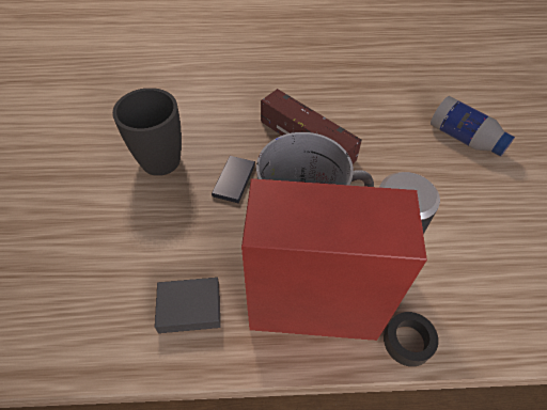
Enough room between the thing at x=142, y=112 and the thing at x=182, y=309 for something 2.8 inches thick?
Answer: Yes
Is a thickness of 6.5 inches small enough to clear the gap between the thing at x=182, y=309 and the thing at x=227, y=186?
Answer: No
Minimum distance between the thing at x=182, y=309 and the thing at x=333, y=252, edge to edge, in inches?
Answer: 1.2 inches
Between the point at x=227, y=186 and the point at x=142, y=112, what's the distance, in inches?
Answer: 5.5 inches
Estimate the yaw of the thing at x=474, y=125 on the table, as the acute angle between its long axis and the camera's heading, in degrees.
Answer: 48°
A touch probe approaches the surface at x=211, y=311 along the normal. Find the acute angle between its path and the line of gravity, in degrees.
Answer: 0°
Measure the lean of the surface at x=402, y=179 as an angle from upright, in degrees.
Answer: 90°
